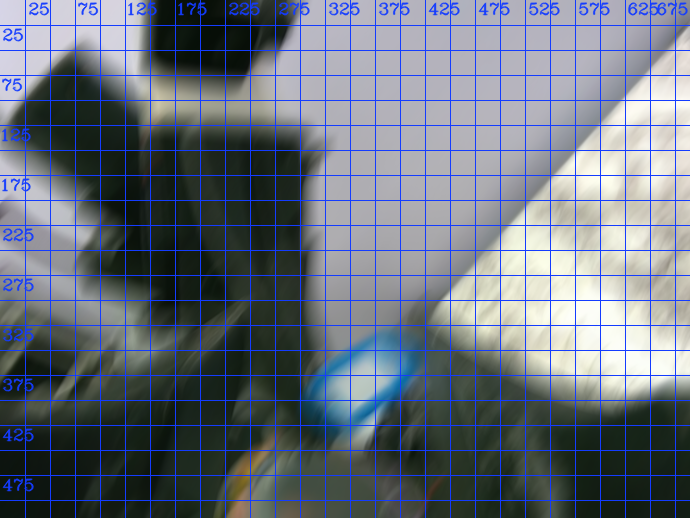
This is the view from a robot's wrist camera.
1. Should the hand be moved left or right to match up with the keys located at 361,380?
Right.
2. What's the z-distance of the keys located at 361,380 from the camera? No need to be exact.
Around 0.14 metres.
